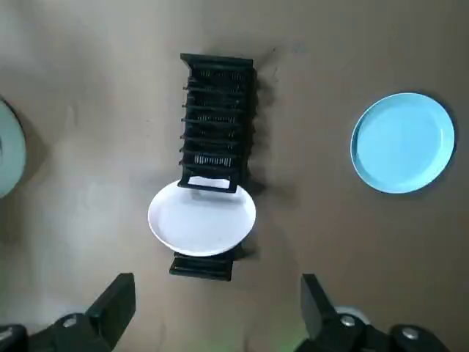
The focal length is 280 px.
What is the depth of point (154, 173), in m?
0.585
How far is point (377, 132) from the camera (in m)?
0.532
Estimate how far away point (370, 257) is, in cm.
58.8
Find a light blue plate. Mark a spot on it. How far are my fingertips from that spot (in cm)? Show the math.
Where the fingertips would meet: pixel (219, 276), depth ≈ 15.6 cm
Light blue plate: pixel (403, 137), depth ≈ 53.0 cm
Forward = object depth - fingertip depth = 53.0 - 15.6 = 37.4 cm
Right of the fingertips ≈ 32.4 cm
Down from the fingertips ≈ -12.9 cm
Distance = √(forward² + right² + down²) = √(37.4² + 32.4² + (-12.9)²) = 51.1 cm
